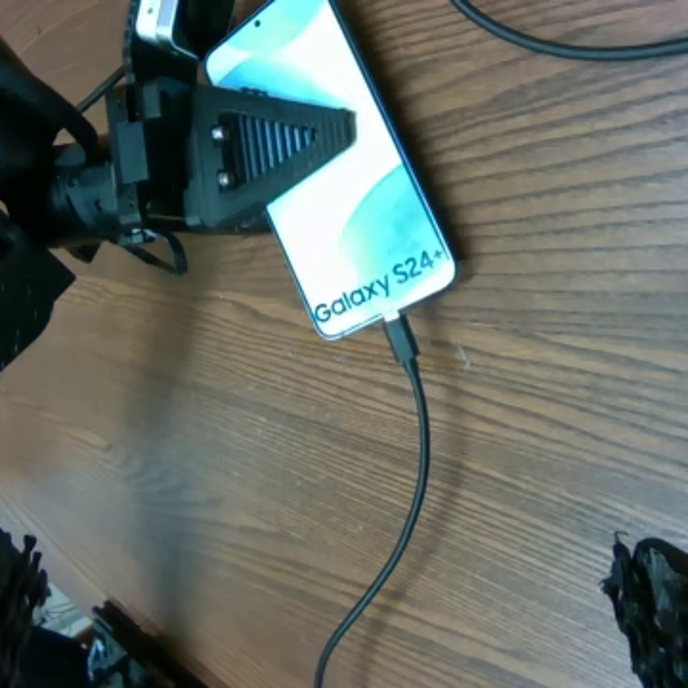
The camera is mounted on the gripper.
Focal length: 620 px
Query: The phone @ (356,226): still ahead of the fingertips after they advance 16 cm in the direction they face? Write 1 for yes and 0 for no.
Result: 1
